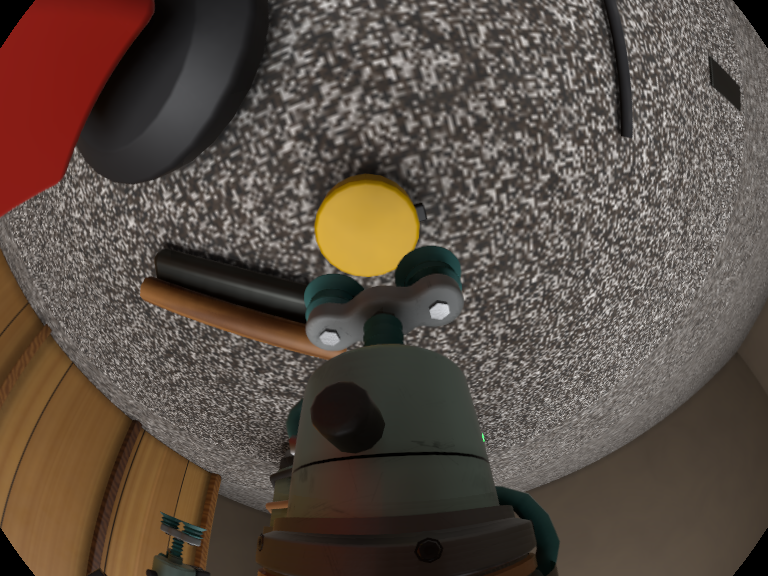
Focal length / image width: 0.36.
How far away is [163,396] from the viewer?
0.464m

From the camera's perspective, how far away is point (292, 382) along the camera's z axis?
0.415 m

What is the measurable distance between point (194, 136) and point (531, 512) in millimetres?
284

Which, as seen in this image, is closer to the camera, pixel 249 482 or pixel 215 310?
pixel 215 310

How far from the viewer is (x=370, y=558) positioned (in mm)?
24

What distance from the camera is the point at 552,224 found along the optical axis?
0.907 ft

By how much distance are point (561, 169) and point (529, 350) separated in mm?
291

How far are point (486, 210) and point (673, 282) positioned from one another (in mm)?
520

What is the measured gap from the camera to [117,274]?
278 millimetres

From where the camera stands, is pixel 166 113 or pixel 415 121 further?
pixel 415 121

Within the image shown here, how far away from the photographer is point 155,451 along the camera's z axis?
0.617m

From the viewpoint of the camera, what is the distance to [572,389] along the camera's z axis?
20.02 inches

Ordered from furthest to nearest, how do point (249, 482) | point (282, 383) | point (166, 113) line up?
point (249, 482) > point (282, 383) > point (166, 113)

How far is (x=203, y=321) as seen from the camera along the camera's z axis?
0.254 meters

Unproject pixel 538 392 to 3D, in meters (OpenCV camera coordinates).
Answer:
(0.331, 0.224, 0.490)

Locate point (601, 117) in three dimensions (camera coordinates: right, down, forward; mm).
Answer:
(249, -195, 197)

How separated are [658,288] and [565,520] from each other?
6.022 ft

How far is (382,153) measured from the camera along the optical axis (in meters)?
0.231

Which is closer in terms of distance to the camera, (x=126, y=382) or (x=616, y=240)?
(x=616, y=240)

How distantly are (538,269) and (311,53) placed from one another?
13.76 inches

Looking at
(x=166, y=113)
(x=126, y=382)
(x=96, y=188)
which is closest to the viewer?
(x=166, y=113)

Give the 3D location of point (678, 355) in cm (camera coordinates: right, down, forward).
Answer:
(107.0, 24.5, 54.8)

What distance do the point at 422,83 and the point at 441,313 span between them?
0.691 feet
